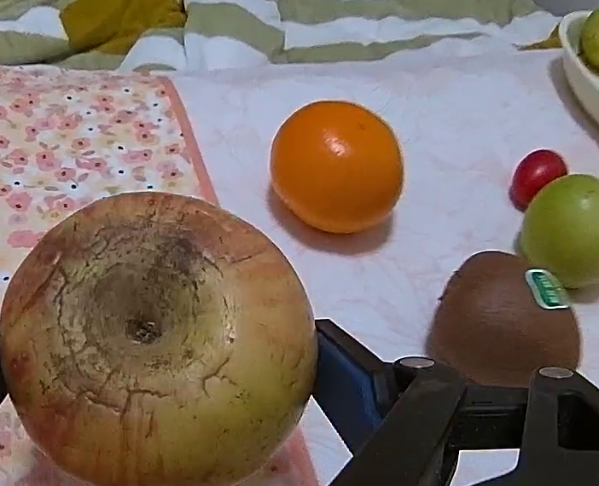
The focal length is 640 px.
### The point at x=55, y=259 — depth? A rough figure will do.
approx. 0.12 metres

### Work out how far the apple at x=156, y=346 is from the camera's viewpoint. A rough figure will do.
approx. 0.12 metres

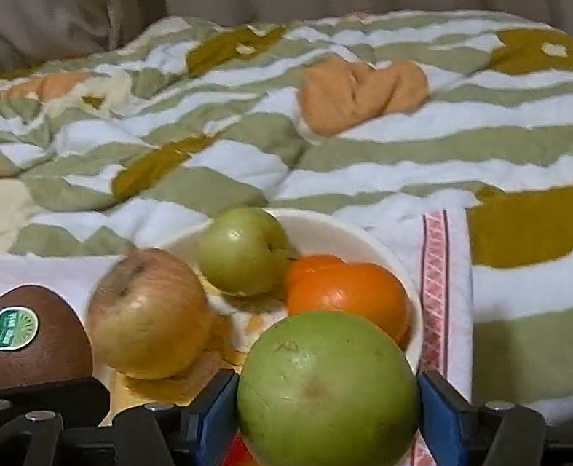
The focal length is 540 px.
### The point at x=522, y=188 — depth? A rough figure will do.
approx. 0.64 metres

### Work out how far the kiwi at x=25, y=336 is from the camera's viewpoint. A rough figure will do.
approx. 0.18 metres

